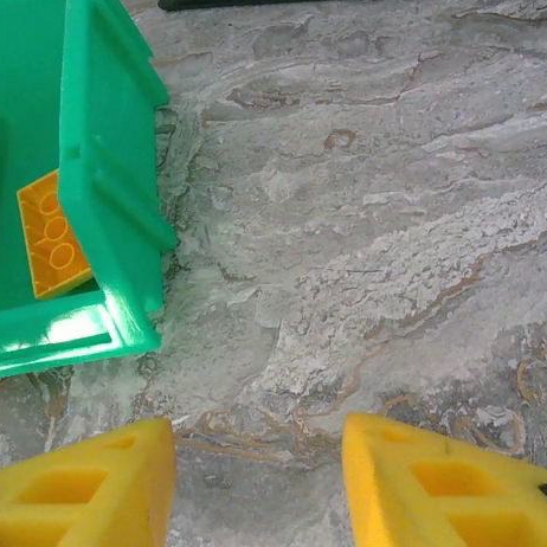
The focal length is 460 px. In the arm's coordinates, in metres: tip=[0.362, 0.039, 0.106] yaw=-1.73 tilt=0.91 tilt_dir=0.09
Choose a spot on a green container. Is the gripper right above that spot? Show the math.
Green container: pixel (11, 79)
Spot straight below the gripper: (333, 453)
Offset right in the image: about -0.156 m
Offset up in the image: about 0.196 m
Image right, in the arm's axes = (cos(yaw), sin(yaw)) = (cos(-1.73), sin(-1.73)) = (-0.159, -0.987)
Image up, in the arm's axes = (-sin(yaw), cos(yaw)) = (0.987, -0.159)
Move = offset right * image right + offset up * image up = -0.156 * (-0.159, -0.987) + 0.196 * (0.987, -0.159) = (0.218, 0.123) m
Goal = tip + move = (0.362, 0.039) + (0.218, 0.123) = (0.580, 0.162) m
Distance to move = sqrt(0.218^2 + 0.123^2) = 0.250 m
Lined up (within 0.02 m)? 0.250 >= 0.02, so no
